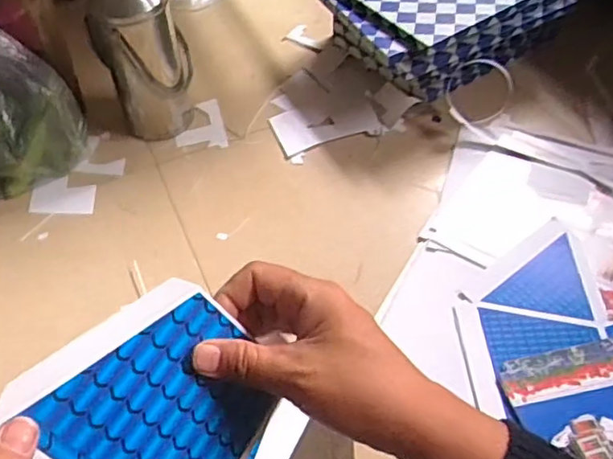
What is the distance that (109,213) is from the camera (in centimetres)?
116.5

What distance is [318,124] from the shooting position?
1.29 metres

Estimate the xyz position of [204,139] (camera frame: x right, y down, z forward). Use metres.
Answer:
(-0.221, -0.195, 1.270)

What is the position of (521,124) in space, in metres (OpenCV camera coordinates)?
(0.447, -0.220, 1.273)

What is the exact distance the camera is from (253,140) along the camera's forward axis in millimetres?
1263

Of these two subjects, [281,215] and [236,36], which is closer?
[281,215]

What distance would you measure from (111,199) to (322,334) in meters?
0.97

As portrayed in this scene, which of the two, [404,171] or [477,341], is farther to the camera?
[404,171]

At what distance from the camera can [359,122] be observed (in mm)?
1286

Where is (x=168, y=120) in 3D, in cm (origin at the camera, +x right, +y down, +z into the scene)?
(-30.0, -23.8, 127.0)

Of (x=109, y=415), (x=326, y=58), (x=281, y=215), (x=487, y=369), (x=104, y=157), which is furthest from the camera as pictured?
(x=326, y=58)

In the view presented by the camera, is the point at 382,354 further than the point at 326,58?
No

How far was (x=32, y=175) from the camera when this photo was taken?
3.902 feet

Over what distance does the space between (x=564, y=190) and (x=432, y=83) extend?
34.3 cm

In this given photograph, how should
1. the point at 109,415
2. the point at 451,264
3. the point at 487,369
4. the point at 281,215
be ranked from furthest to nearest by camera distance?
the point at 281,215
the point at 451,264
the point at 487,369
the point at 109,415

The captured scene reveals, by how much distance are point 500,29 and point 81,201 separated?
916 millimetres

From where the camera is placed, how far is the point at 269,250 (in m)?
1.09

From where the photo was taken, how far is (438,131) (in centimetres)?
127.5

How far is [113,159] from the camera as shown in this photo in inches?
49.19

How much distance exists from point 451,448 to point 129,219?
978 millimetres

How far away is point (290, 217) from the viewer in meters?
1.13

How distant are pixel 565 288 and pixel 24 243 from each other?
983mm

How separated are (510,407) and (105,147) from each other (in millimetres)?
933
